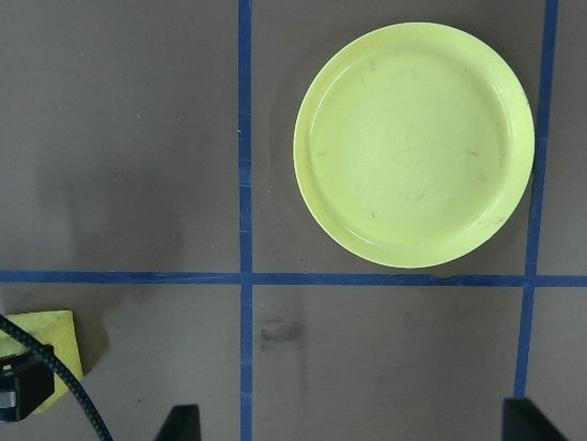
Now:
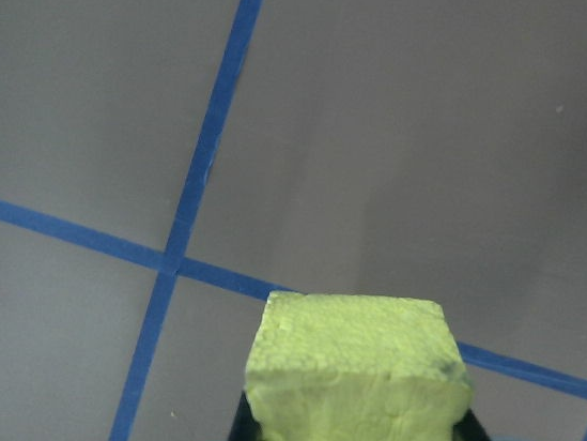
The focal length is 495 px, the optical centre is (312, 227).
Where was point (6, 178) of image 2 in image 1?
out of view
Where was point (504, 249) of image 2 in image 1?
[130, 218]
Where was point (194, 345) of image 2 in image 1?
out of view
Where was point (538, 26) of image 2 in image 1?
[93, 88]
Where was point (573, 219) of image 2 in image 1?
[162, 189]
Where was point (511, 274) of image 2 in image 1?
[141, 231]
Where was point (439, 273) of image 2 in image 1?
[100, 243]
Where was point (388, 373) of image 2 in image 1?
out of view
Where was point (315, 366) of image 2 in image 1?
out of view
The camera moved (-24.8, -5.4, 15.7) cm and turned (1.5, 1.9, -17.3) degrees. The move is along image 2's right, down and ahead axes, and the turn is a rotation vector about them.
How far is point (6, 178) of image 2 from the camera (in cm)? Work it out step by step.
Match in image 1: out of view, so can't triangulate
Depth by eye ≈ 23.6 cm
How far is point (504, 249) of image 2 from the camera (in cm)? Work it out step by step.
Match in image 1: (130, 218)
Lens distortion: small
Without the rotation = (130, 218) rotated by (-1.5, -1.9, 17.3) degrees = (121, 174)
Shift in x = 121 - 504 = -383 px
Pixels from centre = 121 - 312 = -191 px
Depth = (focal length * move right - pixels from centre * move ahead) / shift = (495 * (-24.8) - (-191) * 15.7) / (-383) = (-12276 - (-2998.7)) / (-383) = -9277.3 / (-383) = 24.2 cm
